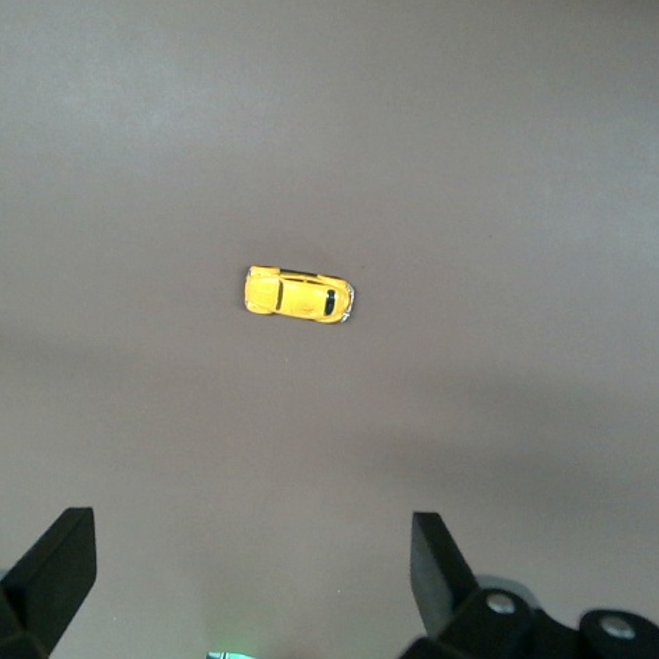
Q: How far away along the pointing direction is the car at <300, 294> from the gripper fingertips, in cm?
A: The remaining forward travel before the fingers are even with the car at <300, 294> is 36.6 centimeters.
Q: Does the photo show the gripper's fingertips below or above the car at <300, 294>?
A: The gripper's fingertips appear below the car at <300, 294> in the photo.
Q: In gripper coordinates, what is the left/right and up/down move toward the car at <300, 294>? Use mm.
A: The in-plane displacement from the gripper axis to the car at <300, 294> amounts to 21 millimeters right and 49 millimeters up.
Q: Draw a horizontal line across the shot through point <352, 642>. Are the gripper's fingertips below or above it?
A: In the shot, the gripper's fingertips are above point <352, 642>.
